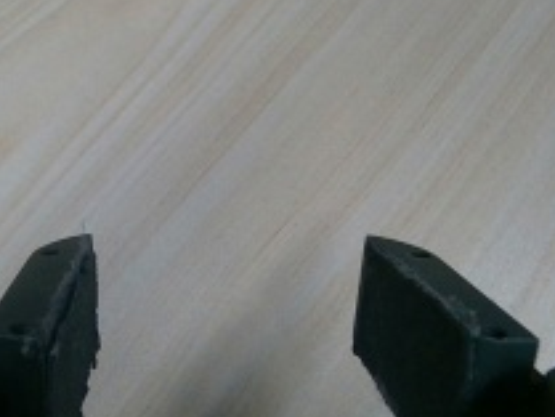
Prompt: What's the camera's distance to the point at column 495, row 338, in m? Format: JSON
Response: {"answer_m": 0.075}

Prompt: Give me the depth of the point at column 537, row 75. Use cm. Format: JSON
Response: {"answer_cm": 18.8}

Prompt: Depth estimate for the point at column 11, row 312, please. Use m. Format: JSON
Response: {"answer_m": 0.069}

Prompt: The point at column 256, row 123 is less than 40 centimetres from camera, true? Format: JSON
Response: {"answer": true}

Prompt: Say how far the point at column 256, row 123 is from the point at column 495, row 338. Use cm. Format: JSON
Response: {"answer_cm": 10.7}

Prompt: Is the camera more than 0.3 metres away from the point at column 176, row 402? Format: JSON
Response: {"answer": false}

